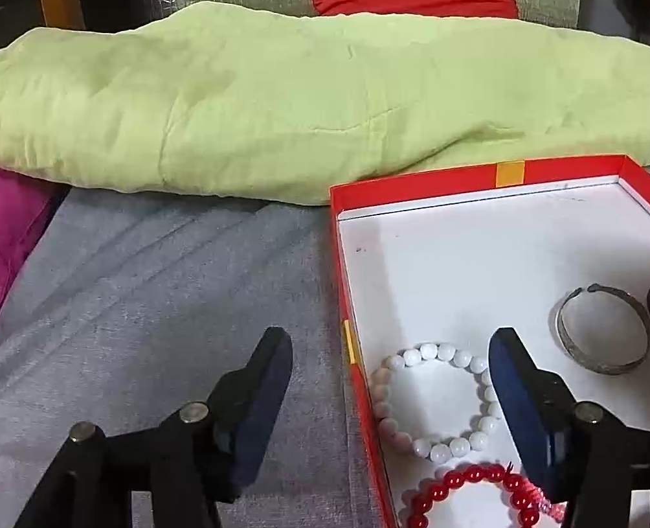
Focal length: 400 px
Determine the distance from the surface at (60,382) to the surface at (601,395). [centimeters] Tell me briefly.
A string stretched from the surface at (60,382) to the surface at (601,395) would measure 32.8 centimeters.
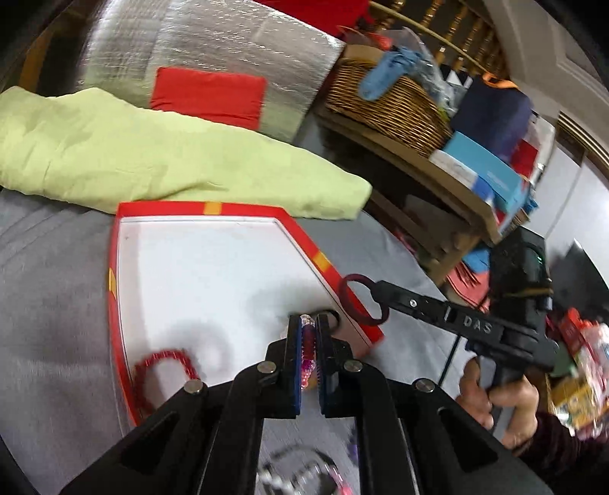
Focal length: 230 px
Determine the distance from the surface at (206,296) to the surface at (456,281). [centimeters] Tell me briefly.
A string stretched from the surface at (206,296) to the surface at (456,281) would measure 120.2 centimeters.
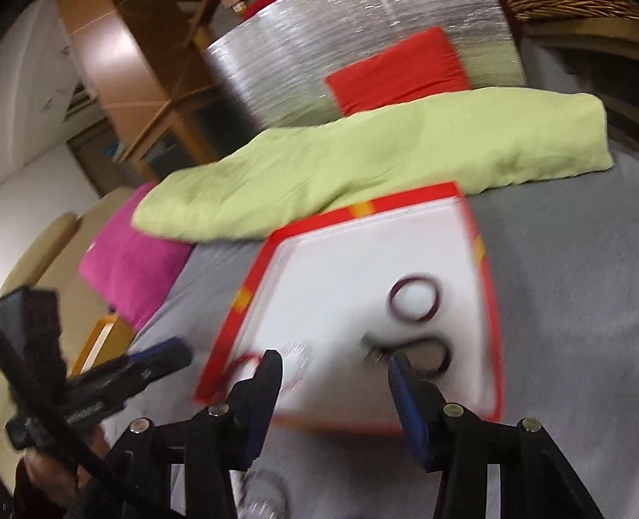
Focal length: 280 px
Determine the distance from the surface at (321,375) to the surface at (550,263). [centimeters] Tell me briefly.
A string stretched from the surface at (321,375) to the surface at (550,263) would measure 22.8 centimeters.
